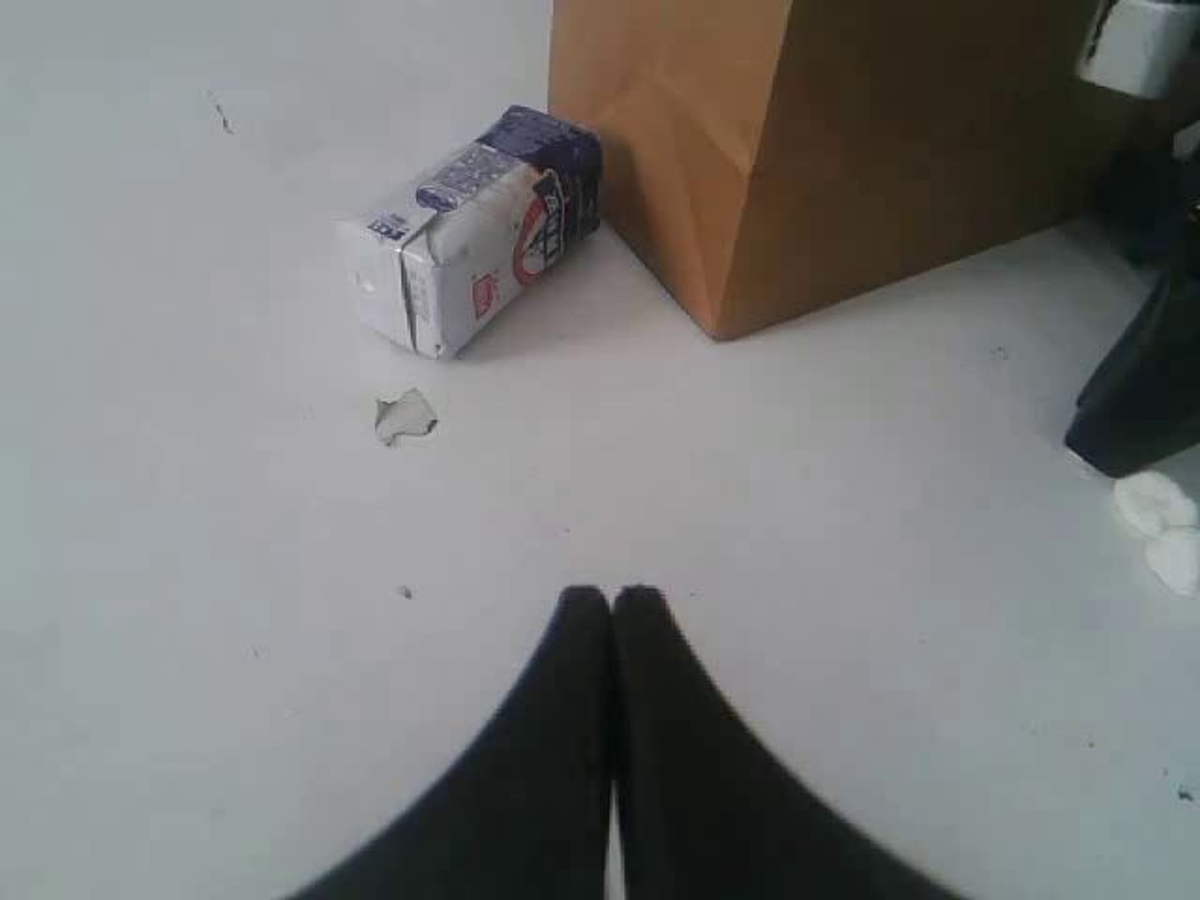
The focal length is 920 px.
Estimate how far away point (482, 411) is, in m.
0.314
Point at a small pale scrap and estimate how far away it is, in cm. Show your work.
Pixel: (404, 419)
Edge pixels: (374, 424), (433, 409)
Size in pixels = √((433 − 374)² + (424 − 409)²) = 61 px
Physical size ≈ 2.0 cm
Distance = focal length × physical size ÷ size in pixels = 920 × 2.0 ÷ 61 = 30.2 cm
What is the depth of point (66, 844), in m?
0.208
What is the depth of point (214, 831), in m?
0.212
